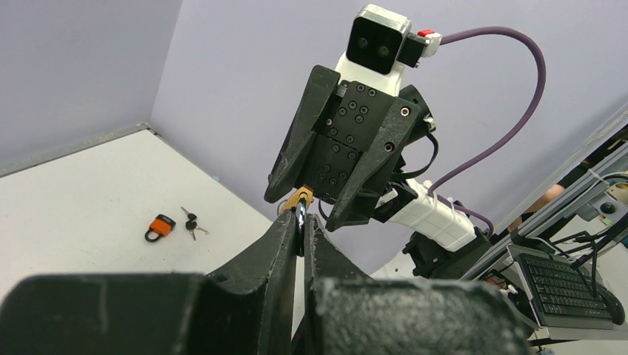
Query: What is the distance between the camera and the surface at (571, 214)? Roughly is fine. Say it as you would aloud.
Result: Sixty-seven centimetres
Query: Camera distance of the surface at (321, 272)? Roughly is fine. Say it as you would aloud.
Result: Eight centimetres
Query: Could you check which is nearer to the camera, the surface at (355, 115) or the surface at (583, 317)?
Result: The surface at (355, 115)
